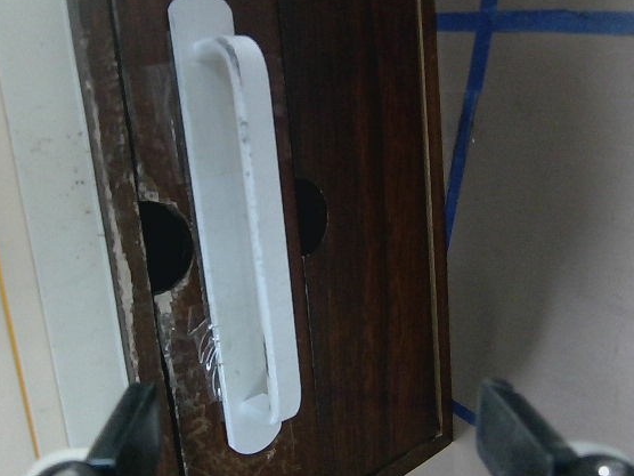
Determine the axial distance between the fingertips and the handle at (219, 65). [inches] around 3.0 inches
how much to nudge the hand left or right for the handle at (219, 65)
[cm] left 3.7 centimetres
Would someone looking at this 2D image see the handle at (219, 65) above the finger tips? yes
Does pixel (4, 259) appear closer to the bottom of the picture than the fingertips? no
